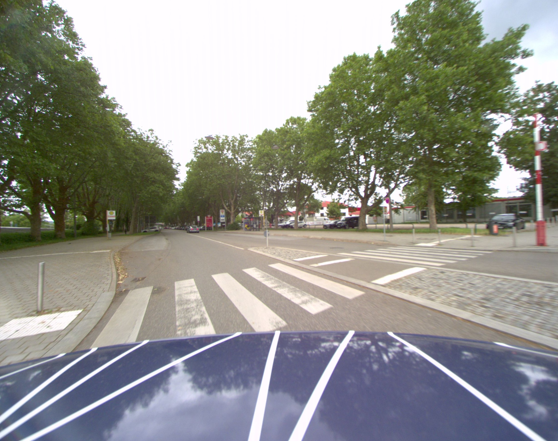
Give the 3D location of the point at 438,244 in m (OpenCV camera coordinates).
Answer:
(10.11, 1.55, 13.92)

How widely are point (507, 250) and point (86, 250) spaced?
24981 millimetres

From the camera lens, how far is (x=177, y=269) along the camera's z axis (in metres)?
8.33

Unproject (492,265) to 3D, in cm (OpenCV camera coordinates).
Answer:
(766, 163, 791)

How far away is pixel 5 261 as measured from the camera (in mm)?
10960

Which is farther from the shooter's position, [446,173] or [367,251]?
[446,173]

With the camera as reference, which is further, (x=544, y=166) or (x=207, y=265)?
(x=544, y=166)

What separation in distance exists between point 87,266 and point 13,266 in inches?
144

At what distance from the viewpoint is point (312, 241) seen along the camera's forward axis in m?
20.4

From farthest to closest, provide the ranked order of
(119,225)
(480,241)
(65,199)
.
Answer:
(119,225)
(65,199)
(480,241)

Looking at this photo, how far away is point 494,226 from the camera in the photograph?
51.7ft

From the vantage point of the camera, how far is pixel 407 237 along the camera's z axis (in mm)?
18146

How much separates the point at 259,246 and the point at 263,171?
22.4 metres

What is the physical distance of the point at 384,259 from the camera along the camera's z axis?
9806 mm

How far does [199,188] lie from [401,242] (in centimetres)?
5105

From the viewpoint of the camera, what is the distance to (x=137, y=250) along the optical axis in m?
15.9

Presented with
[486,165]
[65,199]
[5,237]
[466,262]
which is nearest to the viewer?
[466,262]

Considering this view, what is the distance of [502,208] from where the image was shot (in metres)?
33.4

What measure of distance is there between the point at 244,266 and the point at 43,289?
5.57m

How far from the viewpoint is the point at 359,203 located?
28.4 meters

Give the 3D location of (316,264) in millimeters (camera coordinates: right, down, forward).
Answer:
(1488, 1745, 8759)

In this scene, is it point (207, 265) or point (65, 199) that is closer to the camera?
point (207, 265)

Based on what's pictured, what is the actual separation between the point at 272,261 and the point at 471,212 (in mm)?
40713
